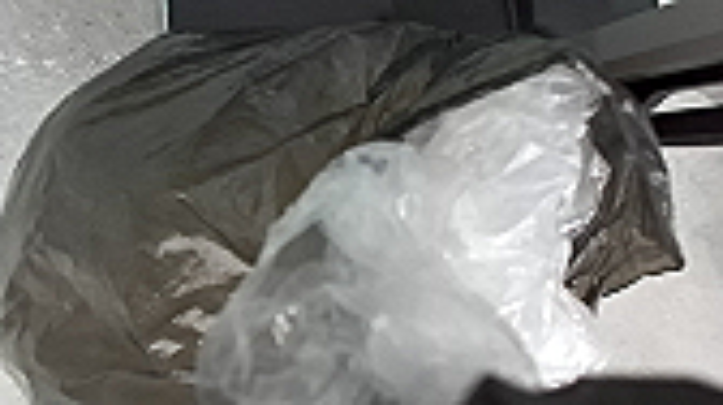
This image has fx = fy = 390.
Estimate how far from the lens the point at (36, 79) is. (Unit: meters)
0.542 m
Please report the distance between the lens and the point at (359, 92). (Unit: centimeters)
13.5 cm
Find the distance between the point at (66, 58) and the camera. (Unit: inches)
21.0 in
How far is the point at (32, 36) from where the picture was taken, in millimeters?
579 mm
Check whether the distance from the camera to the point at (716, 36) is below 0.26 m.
Yep
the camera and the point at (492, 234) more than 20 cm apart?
Nope
